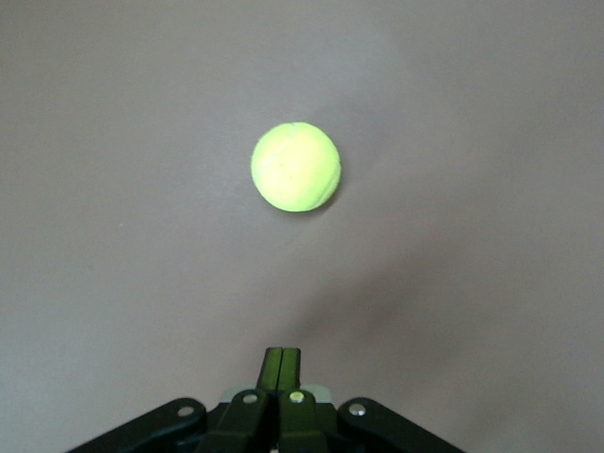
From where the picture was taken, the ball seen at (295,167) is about 10.1 inches away.
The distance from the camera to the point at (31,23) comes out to 11.7 inches.
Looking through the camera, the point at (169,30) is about 11.7 inches away.
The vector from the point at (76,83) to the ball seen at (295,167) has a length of 8.0 inches.
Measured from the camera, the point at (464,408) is 12.5 inches away.
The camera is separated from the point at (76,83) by 11.8 inches.
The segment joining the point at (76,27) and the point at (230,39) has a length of 5.0 inches.
